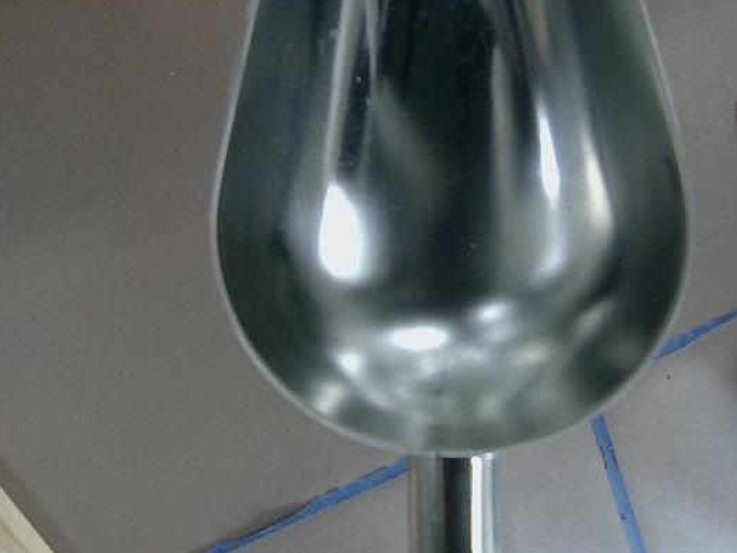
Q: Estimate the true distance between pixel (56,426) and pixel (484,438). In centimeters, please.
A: 32.0cm.
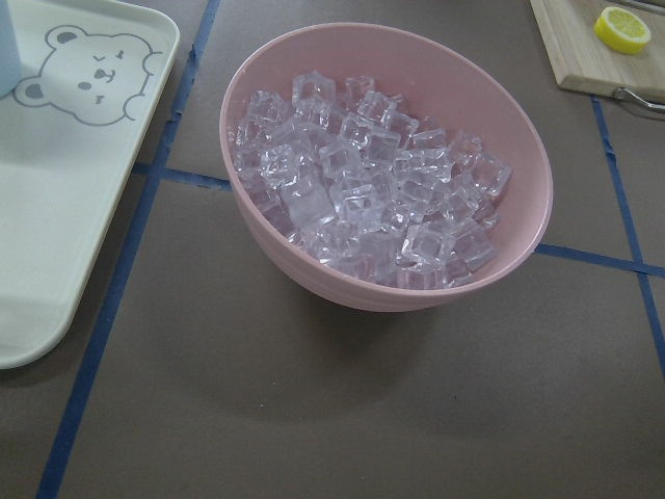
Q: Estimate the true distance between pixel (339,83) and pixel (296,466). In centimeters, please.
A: 25.4cm.
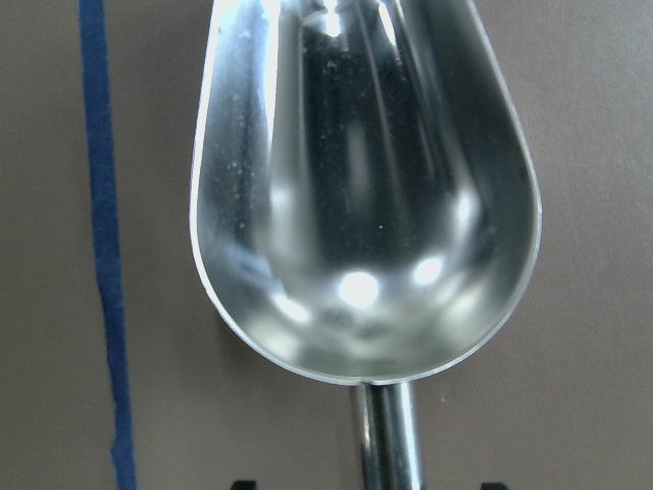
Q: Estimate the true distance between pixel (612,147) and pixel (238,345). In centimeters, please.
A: 15.8cm.
